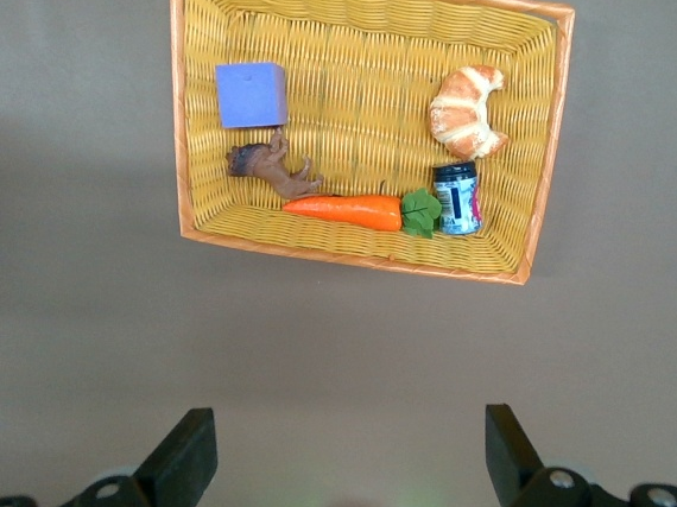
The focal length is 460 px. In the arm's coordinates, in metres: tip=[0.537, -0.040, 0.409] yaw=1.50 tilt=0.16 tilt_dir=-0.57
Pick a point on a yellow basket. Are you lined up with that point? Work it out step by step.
Yellow basket: pixel (368, 48)
Spot straight below the gripper: (395, 213)
Offset right in the image ≈ -0.030 m
Offset up in the image ≈ 0.182 m
Image right, in the arm's axes = (cos(yaw), sin(yaw)) = (cos(1.50), sin(1.50)) = (0.071, 0.997)
Image up, in the arm's axes = (-sin(yaw), cos(yaw)) = (-0.997, 0.071)
Move = offset right * image right + offset up * image up = -0.030 * (0.071, 0.997) + 0.182 * (-0.997, 0.071) = (-0.184, -0.017) m
Target = tip + move = (0.537, -0.040) + (-0.184, -0.017) = (0.353, -0.057) m
Length of the move = sqrt((-0.184)^2 + (-0.017)^2) = 0.185 m
Lined up (within 0.02 m)? 0.185 >= 0.02, so no
